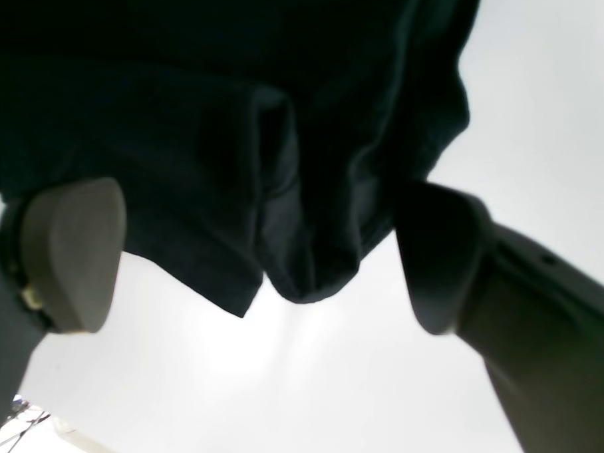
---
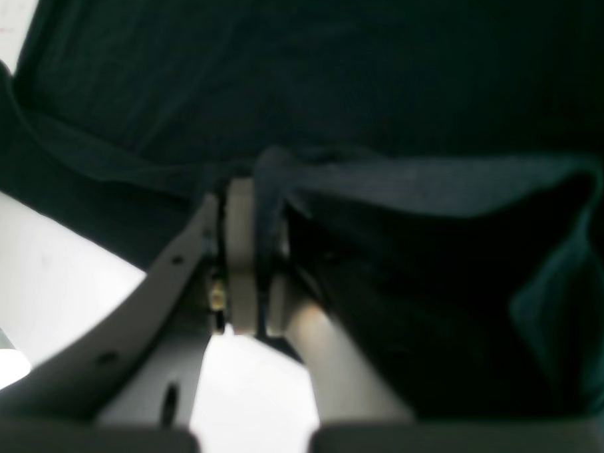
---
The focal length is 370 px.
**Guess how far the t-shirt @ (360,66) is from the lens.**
The picture puts the t-shirt @ (360,66) at a depth of 230 millimetres.

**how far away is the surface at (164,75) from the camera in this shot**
The camera is separated from the surface at (164,75) by 303 millimetres.

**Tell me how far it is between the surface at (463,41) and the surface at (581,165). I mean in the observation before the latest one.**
Taking depth into account, the surface at (463,41) and the surface at (581,165) are 86 millimetres apart.

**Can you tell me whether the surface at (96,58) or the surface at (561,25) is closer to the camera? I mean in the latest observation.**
Looking at the surface at (96,58) and the surface at (561,25), the camera sits closer to the surface at (561,25).

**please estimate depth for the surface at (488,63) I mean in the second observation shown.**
From the lens, the surface at (488,63) is about 200 millimetres away.

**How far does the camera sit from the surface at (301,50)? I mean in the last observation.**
The camera is separated from the surface at (301,50) by 249 millimetres.

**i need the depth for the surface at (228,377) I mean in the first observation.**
Along the camera's viewing axis, the surface at (228,377) is 230 millimetres out.

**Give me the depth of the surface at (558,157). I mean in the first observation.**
Measured from the camera, the surface at (558,157) is 200 millimetres away.

